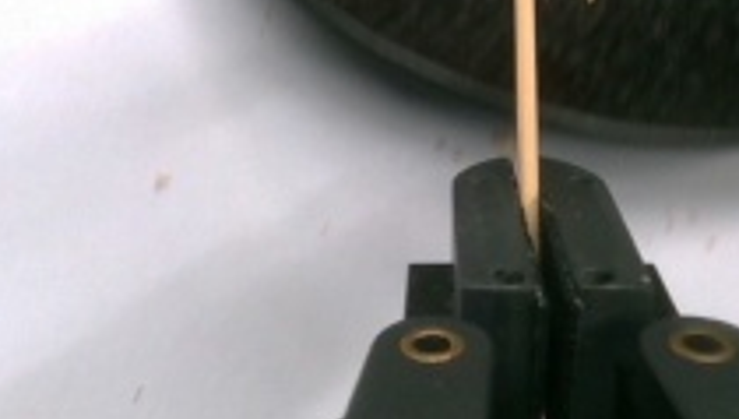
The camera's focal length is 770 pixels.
1. Work out how far the point at 399,413 is from the camera's viewpoint.
0.062 m
2. distance camera the point at 184,385
0.137 m
3. Can you tell how far the point at 652,255 is from the camera?
0.154 m
4. how far away is the point at 642,188 from the camera in this shot
0.163 m
5. What distance is there between the point at 395,33 and the point at 652,255?
0.070 m
6. distance camera the point at 93,149
0.160 m
7. What's the depth to the point at 638,294?
0.071 m
